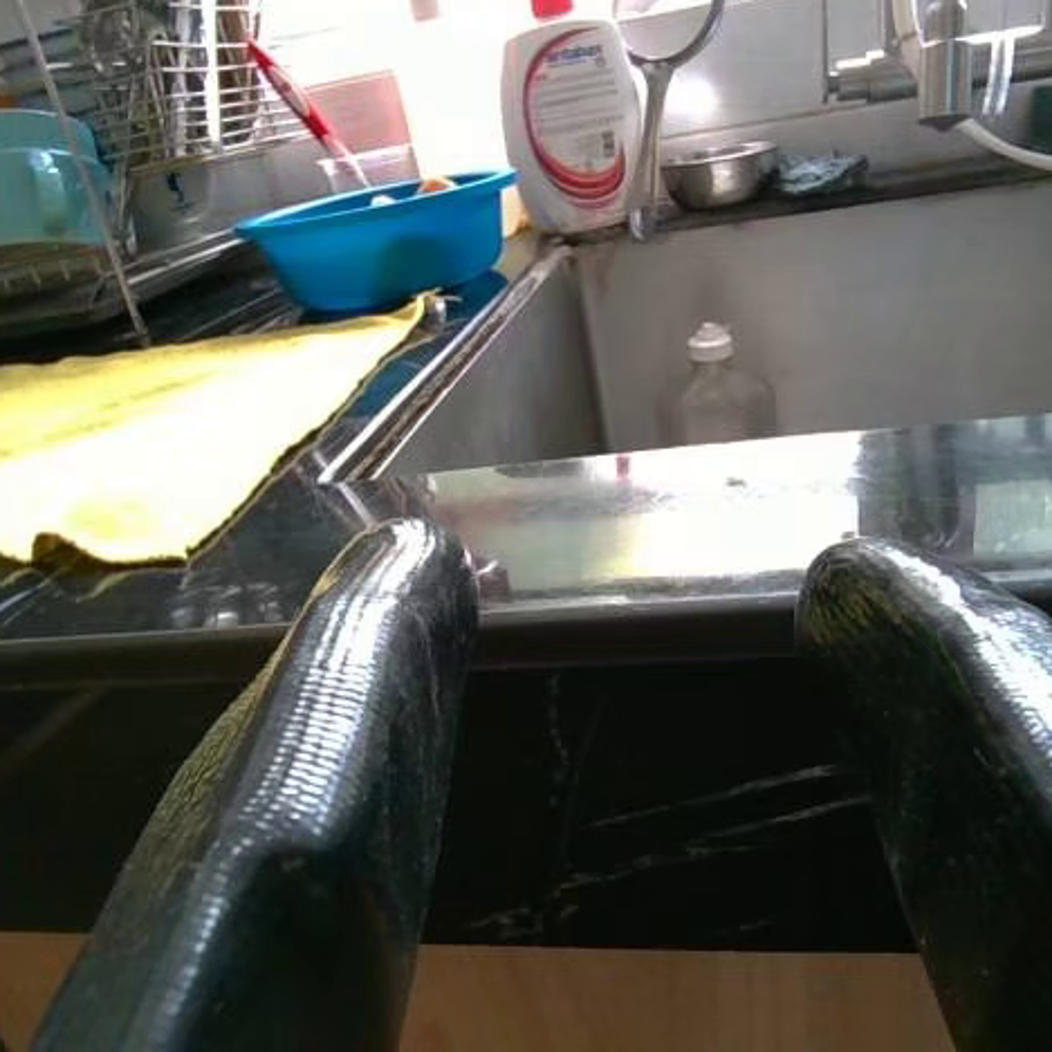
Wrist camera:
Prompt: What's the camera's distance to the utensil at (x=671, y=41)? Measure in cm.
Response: 63.0 cm

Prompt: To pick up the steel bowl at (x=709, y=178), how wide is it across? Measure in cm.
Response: 3.8 cm

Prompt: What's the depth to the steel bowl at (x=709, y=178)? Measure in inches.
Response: 24.9 in

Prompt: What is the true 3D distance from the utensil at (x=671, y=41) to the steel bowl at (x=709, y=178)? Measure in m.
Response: 0.099 m

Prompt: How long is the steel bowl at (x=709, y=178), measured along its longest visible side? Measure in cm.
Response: 7.8 cm

